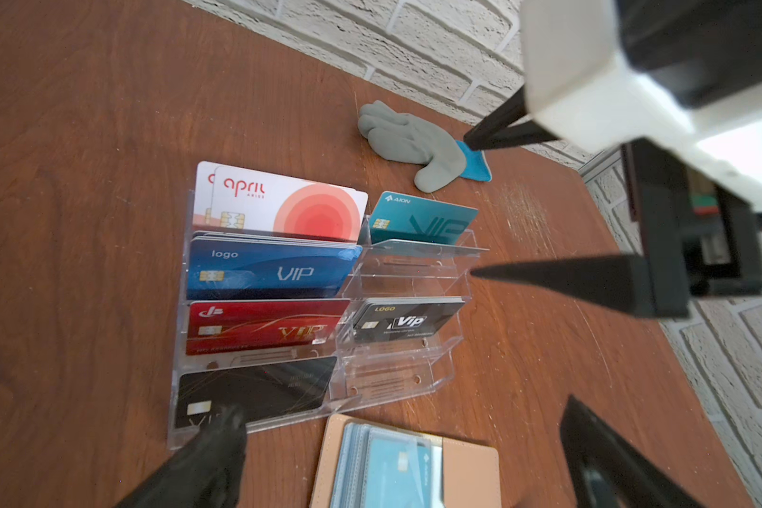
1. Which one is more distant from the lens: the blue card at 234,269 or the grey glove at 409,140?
The grey glove
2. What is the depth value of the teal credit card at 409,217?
230 millimetres
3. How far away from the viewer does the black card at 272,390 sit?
197 millimetres
